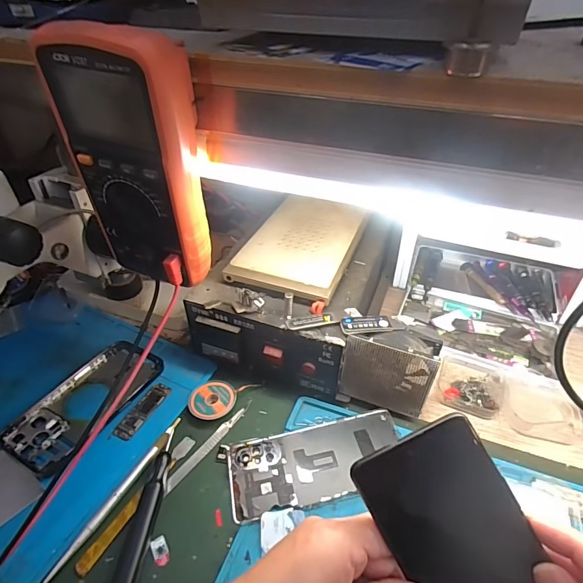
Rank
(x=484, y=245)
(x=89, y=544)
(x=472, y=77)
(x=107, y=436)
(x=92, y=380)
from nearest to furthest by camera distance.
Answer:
(x=472, y=77), (x=89, y=544), (x=107, y=436), (x=92, y=380), (x=484, y=245)

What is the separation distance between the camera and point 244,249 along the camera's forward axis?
1.391 feet

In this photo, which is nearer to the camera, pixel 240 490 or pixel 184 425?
pixel 240 490

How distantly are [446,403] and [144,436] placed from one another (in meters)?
0.295

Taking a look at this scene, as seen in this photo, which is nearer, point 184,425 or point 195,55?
point 195,55

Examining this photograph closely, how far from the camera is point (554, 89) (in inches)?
7.72

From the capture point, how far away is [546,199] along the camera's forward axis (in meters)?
0.228

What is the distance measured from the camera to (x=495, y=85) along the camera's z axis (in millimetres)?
203

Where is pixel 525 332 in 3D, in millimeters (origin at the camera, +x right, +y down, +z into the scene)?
(276, 49, 471)

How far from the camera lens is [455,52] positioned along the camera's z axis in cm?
20.0

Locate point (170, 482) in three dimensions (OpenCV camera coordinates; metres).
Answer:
(-0.102, 0.162, 0.338)

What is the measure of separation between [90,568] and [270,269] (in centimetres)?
27.7

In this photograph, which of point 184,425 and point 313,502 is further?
point 184,425

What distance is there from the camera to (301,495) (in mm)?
325

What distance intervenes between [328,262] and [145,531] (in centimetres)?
27.8

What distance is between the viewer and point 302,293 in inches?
14.60

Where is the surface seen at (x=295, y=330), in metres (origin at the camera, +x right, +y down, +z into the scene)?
(0.003, 0.035, 0.356)

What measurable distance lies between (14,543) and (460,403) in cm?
38.1

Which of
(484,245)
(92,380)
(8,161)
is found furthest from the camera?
(8,161)

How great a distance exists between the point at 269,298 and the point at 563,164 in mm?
255

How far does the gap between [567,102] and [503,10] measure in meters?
0.054

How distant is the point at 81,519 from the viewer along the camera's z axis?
31.4 centimetres

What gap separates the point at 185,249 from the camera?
0.298 meters
